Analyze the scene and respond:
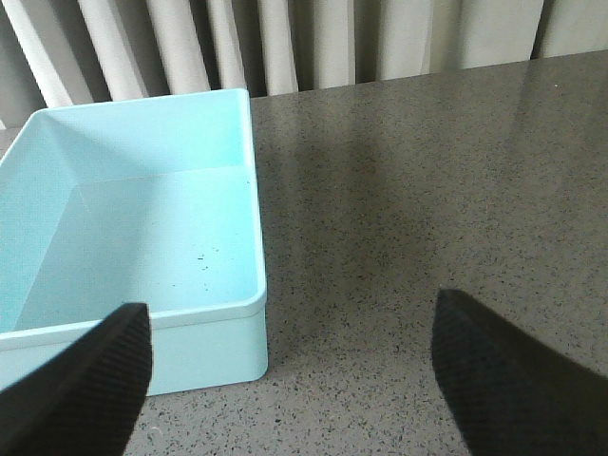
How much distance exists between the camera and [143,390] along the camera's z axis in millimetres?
98

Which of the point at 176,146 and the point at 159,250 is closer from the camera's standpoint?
the point at 159,250

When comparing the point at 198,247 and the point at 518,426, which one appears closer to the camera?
the point at 518,426

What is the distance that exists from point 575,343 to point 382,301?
6.02 inches

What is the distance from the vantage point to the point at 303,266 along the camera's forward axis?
0.451 meters

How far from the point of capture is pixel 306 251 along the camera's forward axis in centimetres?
46.7

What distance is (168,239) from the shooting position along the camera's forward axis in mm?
488

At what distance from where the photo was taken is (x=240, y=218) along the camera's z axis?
0.506m

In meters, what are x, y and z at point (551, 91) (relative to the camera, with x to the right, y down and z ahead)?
(0.368, -0.172, 0.701)

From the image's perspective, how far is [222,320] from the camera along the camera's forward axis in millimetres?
297

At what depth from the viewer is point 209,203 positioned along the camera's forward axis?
0.530m

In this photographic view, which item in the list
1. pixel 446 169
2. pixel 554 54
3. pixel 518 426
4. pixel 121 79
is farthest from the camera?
pixel 554 54

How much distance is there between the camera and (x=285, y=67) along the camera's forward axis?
718mm

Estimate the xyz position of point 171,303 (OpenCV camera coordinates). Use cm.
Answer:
(-12.1, 8.7, 42.3)

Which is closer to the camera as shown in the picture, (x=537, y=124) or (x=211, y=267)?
(x=211, y=267)

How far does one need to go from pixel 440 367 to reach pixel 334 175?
1.535 feet

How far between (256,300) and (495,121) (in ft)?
1.601

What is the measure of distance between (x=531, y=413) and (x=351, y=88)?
0.703 m

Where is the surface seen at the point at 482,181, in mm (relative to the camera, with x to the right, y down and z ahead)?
(204, -29, 538)

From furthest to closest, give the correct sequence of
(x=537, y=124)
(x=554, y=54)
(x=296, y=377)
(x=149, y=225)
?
(x=554, y=54)
(x=537, y=124)
(x=149, y=225)
(x=296, y=377)

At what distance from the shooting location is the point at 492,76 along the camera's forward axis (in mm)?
740

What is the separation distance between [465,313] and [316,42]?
2.193 ft
